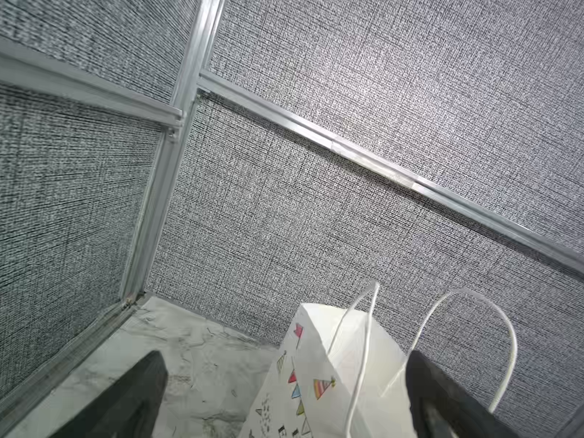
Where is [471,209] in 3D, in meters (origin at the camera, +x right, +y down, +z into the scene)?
(0.373, -0.019, 0.528)

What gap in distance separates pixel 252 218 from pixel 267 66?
0.299 m

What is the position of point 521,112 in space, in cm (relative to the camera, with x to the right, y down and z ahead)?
(46.8, -20.5, 52.6)

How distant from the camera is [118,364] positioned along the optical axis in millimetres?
388

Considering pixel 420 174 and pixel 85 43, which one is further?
pixel 420 174

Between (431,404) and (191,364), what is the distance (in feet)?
1.568

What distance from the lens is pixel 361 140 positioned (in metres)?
0.527

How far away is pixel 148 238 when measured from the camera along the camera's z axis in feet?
1.763

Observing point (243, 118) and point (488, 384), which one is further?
point (488, 384)

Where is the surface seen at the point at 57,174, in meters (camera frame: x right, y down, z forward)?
(-0.298, -0.052, 0.293)

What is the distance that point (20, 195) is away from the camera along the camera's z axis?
0.850 ft

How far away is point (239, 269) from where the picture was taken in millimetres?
584

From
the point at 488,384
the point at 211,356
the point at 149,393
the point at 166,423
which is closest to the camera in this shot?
the point at 149,393

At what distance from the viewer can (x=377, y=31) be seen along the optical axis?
0.487m

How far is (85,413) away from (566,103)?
31.85 inches

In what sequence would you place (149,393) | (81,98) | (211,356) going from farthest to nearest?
(211,356) → (81,98) → (149,393)

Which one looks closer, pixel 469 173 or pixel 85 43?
pixel 85 43

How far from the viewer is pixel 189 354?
1.522 feet

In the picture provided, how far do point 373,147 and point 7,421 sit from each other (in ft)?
2.294

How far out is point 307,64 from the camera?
0.495m

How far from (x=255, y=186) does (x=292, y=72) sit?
22.9 cm

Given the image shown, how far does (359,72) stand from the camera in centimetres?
50.1

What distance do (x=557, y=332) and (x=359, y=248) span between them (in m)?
0.518
